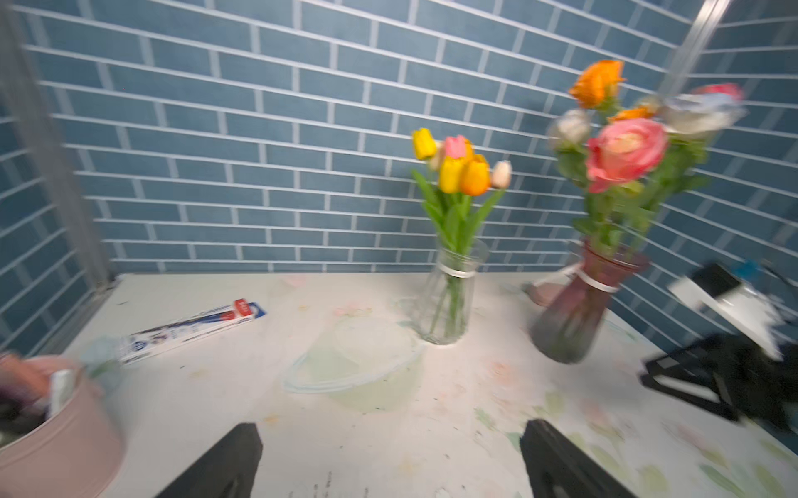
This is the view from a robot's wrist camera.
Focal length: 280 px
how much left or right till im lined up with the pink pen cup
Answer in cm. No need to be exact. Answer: 28 cm left.
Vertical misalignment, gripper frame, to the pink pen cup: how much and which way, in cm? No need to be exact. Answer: 16 cm down.
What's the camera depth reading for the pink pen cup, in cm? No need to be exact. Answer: 24 cm.
